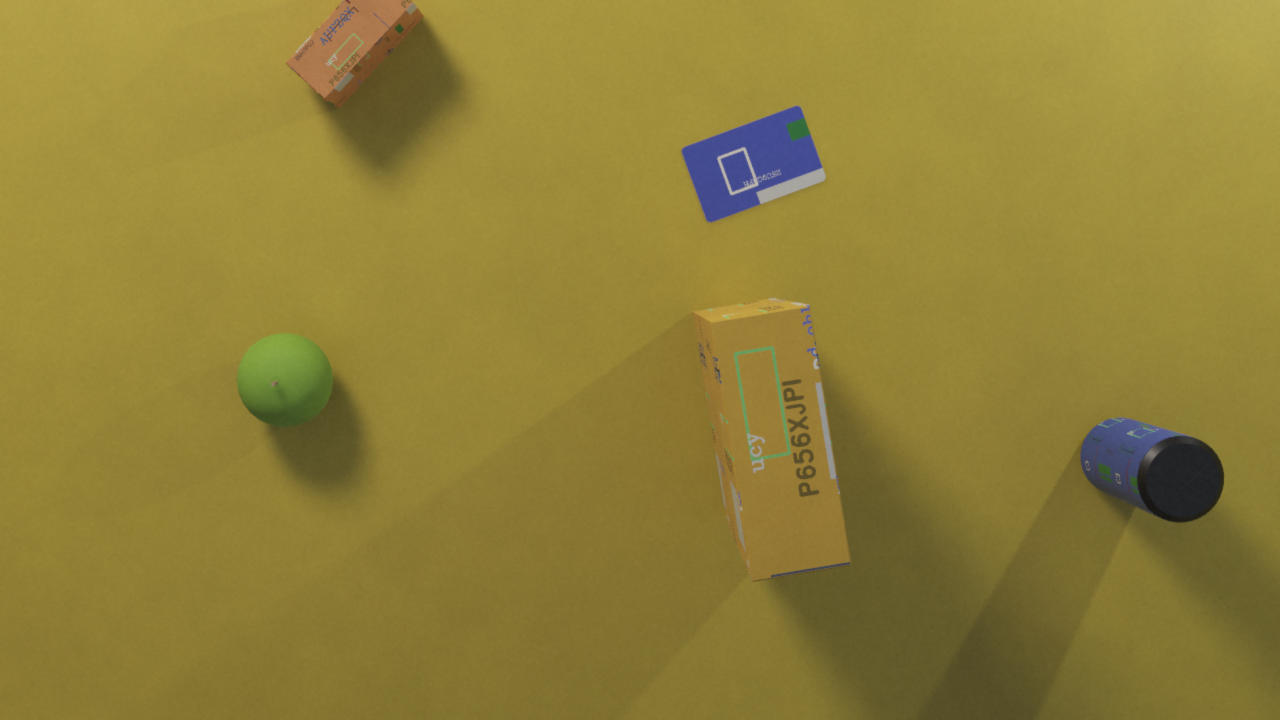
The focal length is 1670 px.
(1) Estimate the real-world distance between the spot at pixel (x=1152, y=446) and the card at (x=753, y=164). Report lengths in cm.
Solution: approximately 32.0cm
(2) Distance from the box at (x=772, y=437) to the can at (x=1153, y=469) in cm?
Solution: approximately 25.5cm
(3) Estimate the camera's range to the spot at pixel (x=1015, y=563). Report lengths in cm.
Solution: approximately 114.9cm
(4) depth from camera for the can at (x=1153, y=469)
Report lengths in cm.
Solution: approximately 101.1cm
(5) which one is more distant the box at (x=772, y=437) or the card at (x=753, y=164)
Solution: the card
(6) What distance separates the spot at pixel (x=1193, y=456) from the camera in cm?
Solution: approximately 101.1cm
(7) Tell me the distance from the viewpoint to the spot at pixel (x=1152, y=446). Report lengths in cm.
Solution: approximately 101.5cm
